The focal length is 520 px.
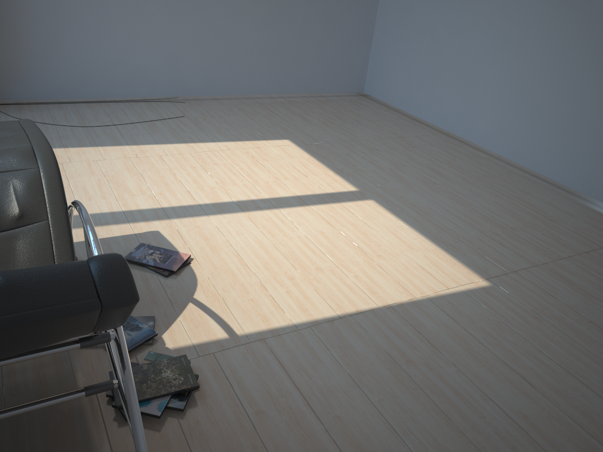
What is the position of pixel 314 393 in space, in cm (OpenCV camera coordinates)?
(5, 70, 218)

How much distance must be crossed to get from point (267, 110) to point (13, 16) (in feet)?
8.42

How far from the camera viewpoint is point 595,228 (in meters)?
4.00

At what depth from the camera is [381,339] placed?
8.32ft

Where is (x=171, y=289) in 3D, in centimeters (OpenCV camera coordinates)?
(-67, 33, 271)

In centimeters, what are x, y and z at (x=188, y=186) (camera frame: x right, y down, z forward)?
(-83, -29, 385)

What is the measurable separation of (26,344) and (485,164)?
4.64m

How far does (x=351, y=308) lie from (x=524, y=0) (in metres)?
3.65

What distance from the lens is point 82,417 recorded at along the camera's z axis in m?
1.94

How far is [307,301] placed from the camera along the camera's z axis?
2749 millimetres

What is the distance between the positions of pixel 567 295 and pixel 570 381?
0.81 m

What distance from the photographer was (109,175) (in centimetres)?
386

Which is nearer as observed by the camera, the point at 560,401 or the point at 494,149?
the point at 560,401

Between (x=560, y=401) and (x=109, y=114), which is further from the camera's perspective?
(x=109, y=114)

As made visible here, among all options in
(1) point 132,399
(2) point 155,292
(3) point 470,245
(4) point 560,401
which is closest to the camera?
(1) point 132,399

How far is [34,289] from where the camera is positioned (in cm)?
108

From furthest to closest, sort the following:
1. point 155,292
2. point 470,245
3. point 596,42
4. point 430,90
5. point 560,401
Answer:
1. point 430,90
2. point 596,42
3. point 470,245
4. point 155,292
5. point 560,401

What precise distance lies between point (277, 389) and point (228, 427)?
10.9 inches

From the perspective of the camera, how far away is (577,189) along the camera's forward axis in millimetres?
4566

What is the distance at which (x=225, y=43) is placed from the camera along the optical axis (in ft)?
19.0

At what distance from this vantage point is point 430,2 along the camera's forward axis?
5.75 metres

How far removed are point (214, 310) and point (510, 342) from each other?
1.50 meters
